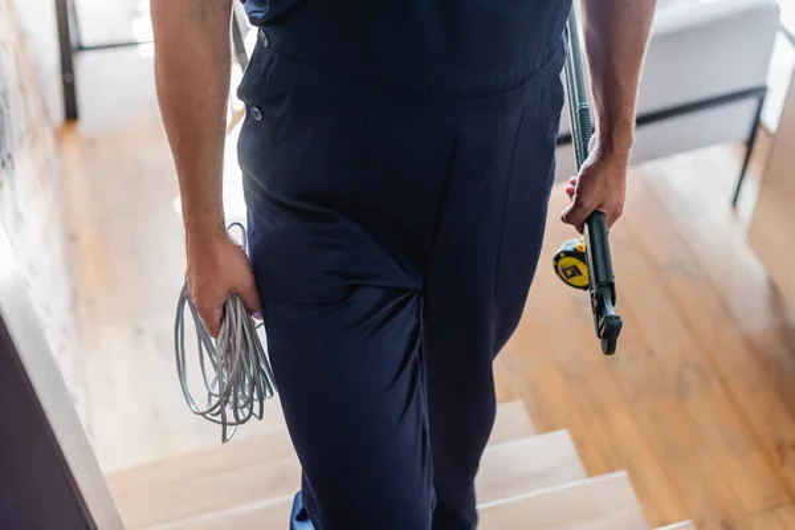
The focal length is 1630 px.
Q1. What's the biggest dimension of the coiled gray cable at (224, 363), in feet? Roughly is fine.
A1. 1 foot

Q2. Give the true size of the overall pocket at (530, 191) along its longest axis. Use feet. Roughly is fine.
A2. 1 foot

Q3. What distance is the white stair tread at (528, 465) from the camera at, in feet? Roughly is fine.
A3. 9 feet

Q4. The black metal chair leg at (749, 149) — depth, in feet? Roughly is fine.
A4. 12 feet

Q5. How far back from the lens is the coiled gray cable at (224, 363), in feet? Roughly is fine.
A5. 7 feet

